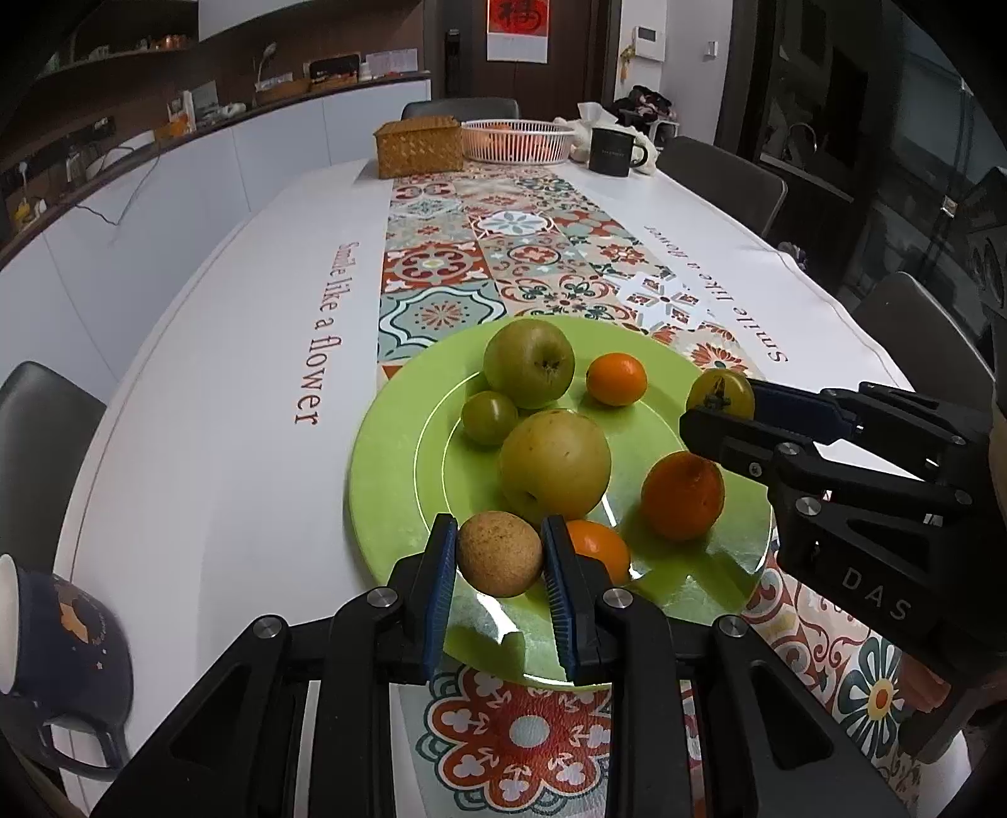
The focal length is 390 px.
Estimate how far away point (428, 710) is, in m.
0.126
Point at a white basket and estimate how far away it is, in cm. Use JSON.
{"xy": [517, 140], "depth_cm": 58.5}
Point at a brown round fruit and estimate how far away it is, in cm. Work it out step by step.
Pixel: (500, 552)
Edges: (457, 554), (542, 554)
Size in pixels = 542 − 457 = 85 px
True size ≈ 2.4 cm
Distance = focal length × true size ÷ size in pixels = 390 × 2.4 ÷ 85 = 11.0 cm
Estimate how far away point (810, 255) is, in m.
1.561
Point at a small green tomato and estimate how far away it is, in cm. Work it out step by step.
Pixel: (489, 416)
Edges: (470, 440), (504, 396)
Size in pixels = √((504 − 470)² + (440 − 396)²) = 56 px
True size ≈ 2.8 cm
Distance = focal length × true size ÷ size in pixels = 390 × 2.8 ÷ 56 = 19.5 cm
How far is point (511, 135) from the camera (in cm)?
57.7
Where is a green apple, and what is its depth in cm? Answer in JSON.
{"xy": [528, 362], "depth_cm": 19.0}
